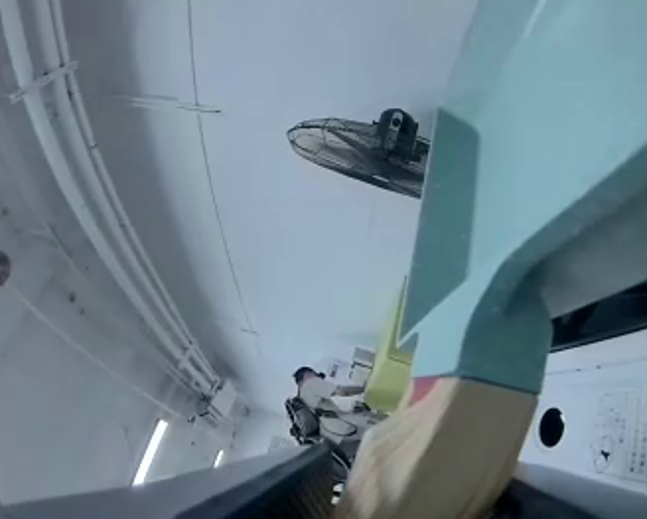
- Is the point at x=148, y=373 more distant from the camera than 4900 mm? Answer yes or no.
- no
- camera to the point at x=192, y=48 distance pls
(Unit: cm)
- about 128.9 cm
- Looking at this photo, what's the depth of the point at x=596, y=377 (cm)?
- about 10.0 cm
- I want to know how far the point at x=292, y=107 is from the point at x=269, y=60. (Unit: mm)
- about 232 mm
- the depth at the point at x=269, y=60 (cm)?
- about 122.3 cm
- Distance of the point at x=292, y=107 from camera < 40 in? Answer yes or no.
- no
